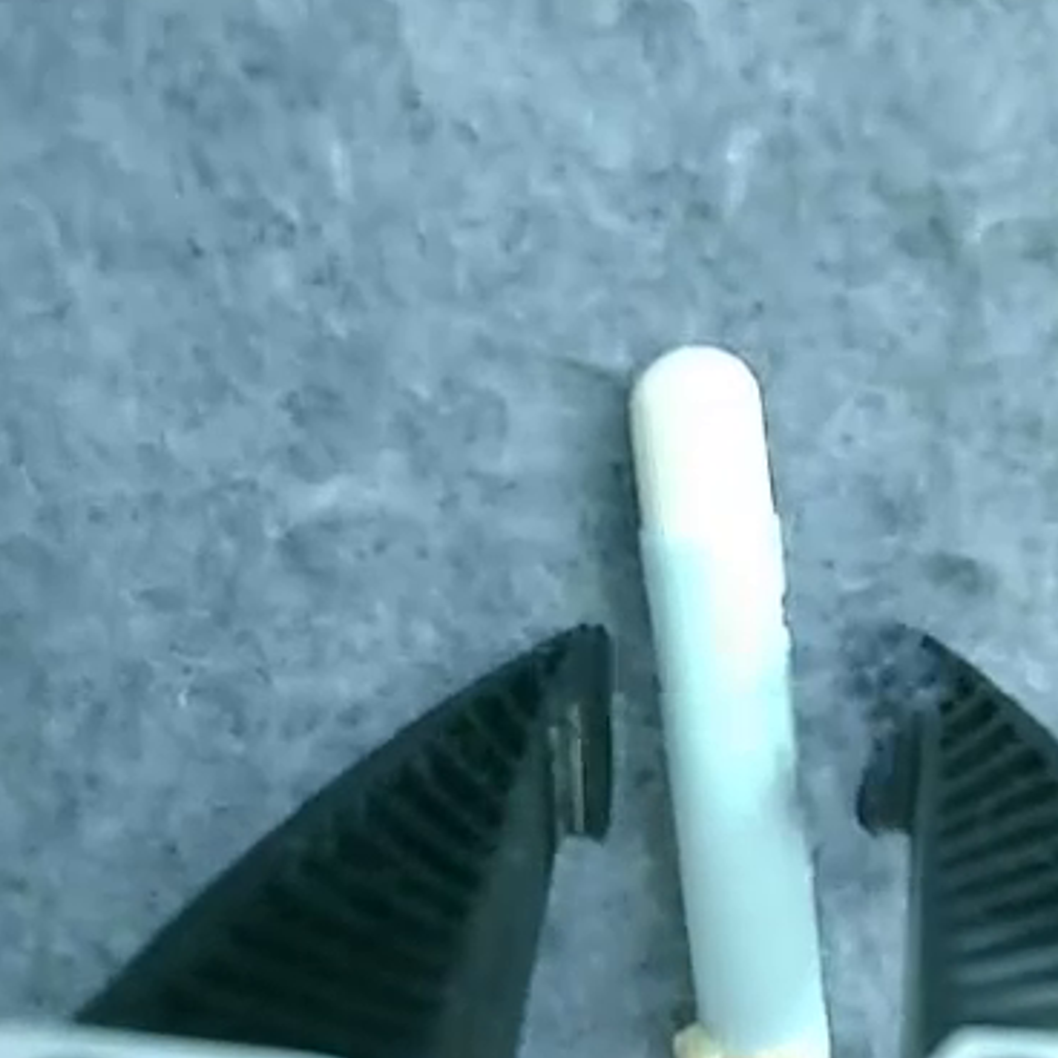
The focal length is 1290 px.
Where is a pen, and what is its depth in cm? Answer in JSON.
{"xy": [714, 559], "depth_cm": 11.1}
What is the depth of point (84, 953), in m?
0.128
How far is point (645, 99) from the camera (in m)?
0.110
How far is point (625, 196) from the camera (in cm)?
11.2
